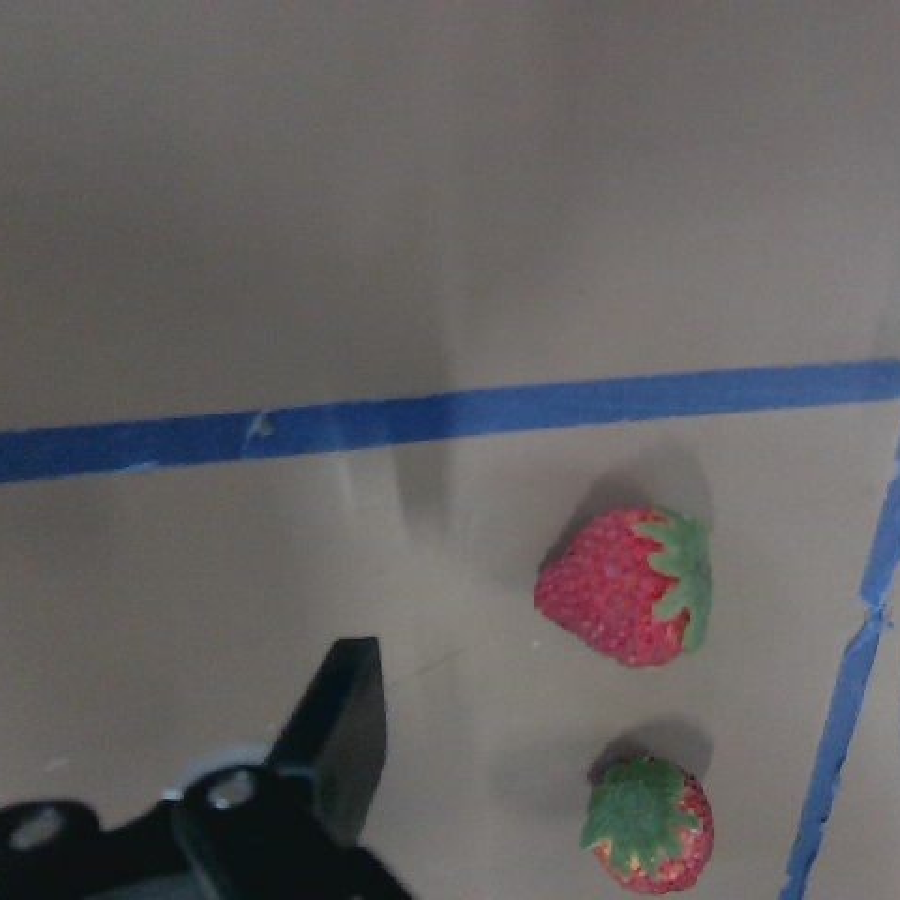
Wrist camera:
vertical error from the gripper's centerline to the strawberry at (629, 585), wrist view: Up by 1.2cm
lateral move to align with the strawberry at (629, 585): Left by 0.2cm
forward end effector travel left to the strawberry at (629, 585): 0.5cm
